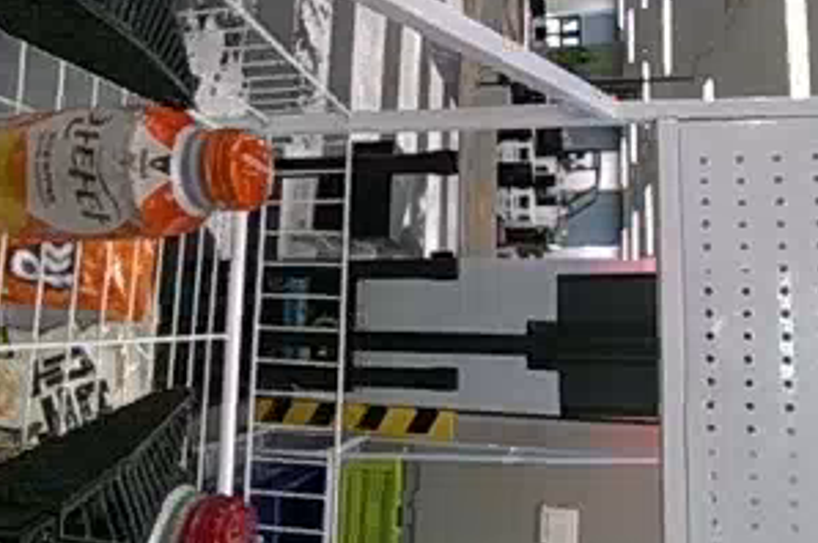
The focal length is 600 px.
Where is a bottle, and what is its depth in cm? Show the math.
Pixel: (97, 174)
Opposite edges: (117, 111), (123, 237)
Span in the image = √((123 - 117)² + (237 - 111)²) = 126 px
Real span ≈ 5.6 cm
Depth = focal length · real span / span in the image = 600 · 5.6 / 126 = 26.7 cm
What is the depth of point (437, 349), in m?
1.376
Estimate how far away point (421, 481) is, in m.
2.059
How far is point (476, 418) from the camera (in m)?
2.061
